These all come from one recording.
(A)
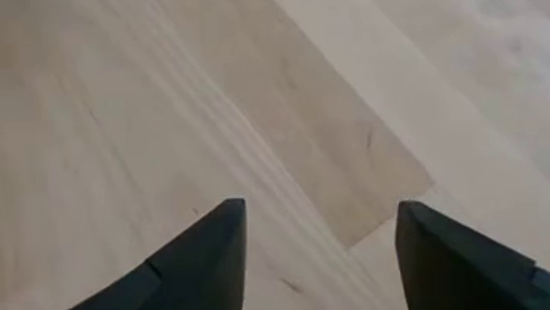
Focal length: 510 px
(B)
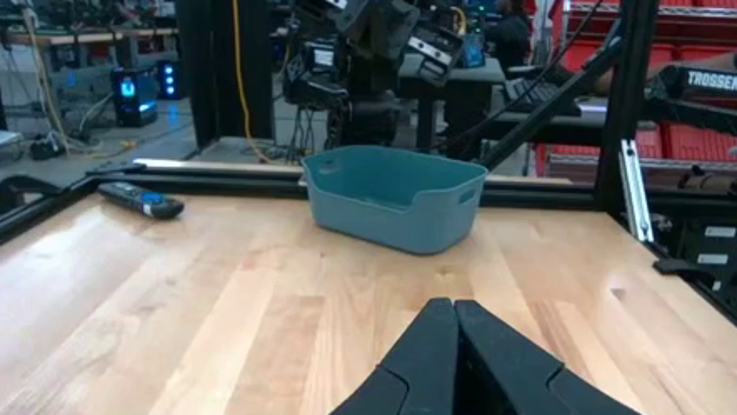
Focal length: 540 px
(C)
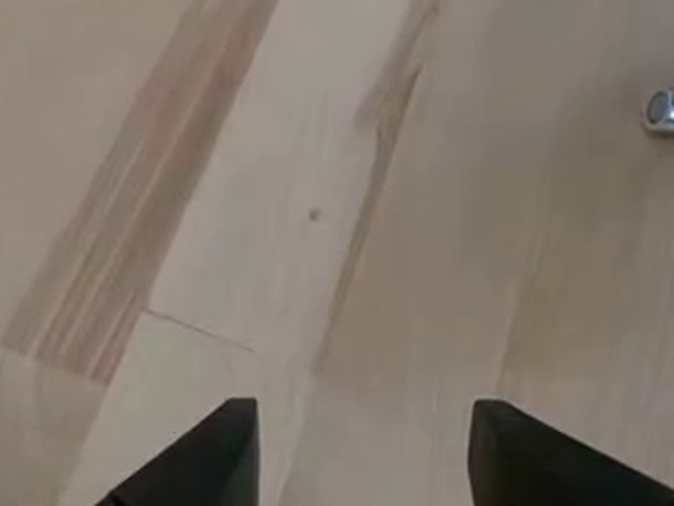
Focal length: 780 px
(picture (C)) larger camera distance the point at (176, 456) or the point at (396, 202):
The point at (396, 202).
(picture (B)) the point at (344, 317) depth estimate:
46cm.
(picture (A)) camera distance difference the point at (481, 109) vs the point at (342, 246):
5cm.
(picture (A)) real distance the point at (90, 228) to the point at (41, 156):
3cm.
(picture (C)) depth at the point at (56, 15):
22cm.
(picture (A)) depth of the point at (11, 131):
16cm.
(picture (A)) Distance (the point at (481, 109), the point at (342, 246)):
10cm.
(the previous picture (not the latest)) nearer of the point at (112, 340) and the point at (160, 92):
The point at (112, 340).
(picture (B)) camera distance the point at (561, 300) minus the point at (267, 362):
9cm.
